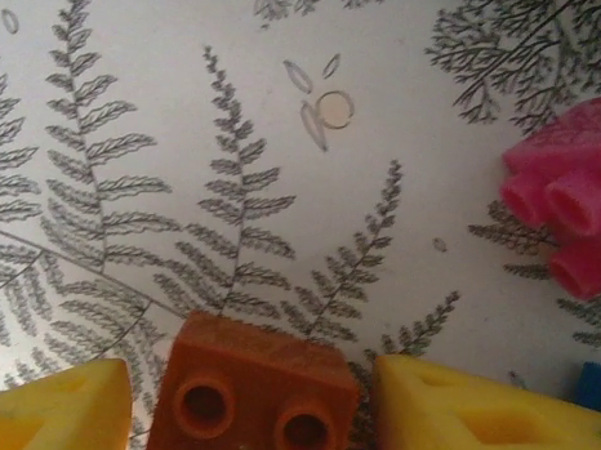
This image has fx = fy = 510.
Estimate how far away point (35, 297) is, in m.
0.102
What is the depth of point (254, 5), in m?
0.100
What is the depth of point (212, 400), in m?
0.081
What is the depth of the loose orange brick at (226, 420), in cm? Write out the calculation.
Real size ≈ 3.1 cm
Endpoints: (157, 403), (345, 449)
Size in pixels = √((345 - 157)² + (449 - 403)²) = 194 px
Depth = focal length · real size / size in pixels = 510 · 3.1 / 194 = 8.1 cm
